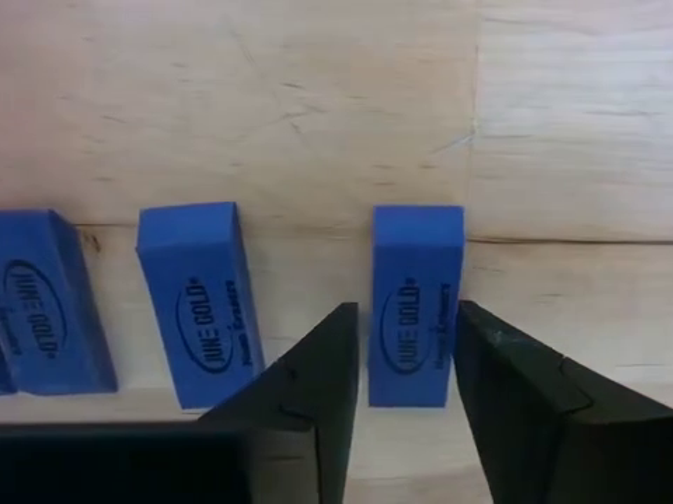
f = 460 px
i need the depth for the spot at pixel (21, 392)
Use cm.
around 12.5 centimeters

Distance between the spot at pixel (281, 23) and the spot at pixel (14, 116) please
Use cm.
around 5.8 centimeters

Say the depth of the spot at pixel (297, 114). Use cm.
around 9.4 centimeters

